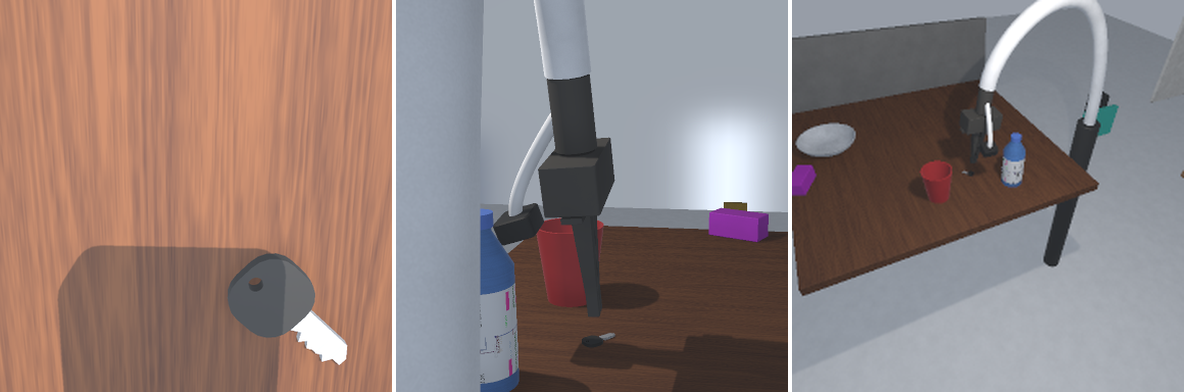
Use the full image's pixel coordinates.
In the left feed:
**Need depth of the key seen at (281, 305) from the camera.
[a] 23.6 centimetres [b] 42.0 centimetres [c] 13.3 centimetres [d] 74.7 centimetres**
c

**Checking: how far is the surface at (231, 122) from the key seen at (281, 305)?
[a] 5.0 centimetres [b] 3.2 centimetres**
a

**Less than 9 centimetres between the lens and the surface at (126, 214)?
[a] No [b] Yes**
a

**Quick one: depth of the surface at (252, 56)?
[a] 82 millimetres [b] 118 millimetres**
b

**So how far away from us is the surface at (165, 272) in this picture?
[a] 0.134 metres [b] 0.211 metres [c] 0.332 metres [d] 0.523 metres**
a

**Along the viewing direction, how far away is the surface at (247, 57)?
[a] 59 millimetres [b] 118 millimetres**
b

